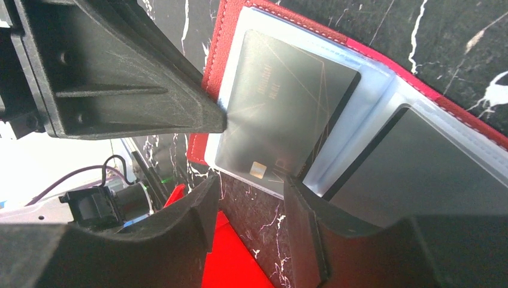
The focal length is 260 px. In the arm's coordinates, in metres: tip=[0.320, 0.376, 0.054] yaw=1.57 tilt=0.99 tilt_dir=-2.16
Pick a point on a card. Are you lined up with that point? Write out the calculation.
Card: at (293, 87)
Where the gripper would land if lowered vertically: (254, 178)
Gap right in the image ~ 0.022 m
Gap up in the image ~ 0.055 m
Image right, in the arm's axes = (cos(yaw), sin(yaw)) = (cos(1.57), sin(1.57)) = (0.001, 1.000)
Image up, in the arm's axes = (-sin(yaw), cos(yaw)) = (-1.000, 0.001)
Move = gap right * image right + gap up * image up = 0.022 * (0.001, 1.000) + 0.055 * (-1.000, 0.001) = (-0.055, 0.022) m
New position = tip + move = (0.320, 0.376) + (-0.055, 0.022) = (0.265, 0.398) m
Length of the move = sqrt((-0.055)**2 + 0.022**2) = 0.059 m
Lined up (within 0.02 m)? 0.059 >= 0.02, so no
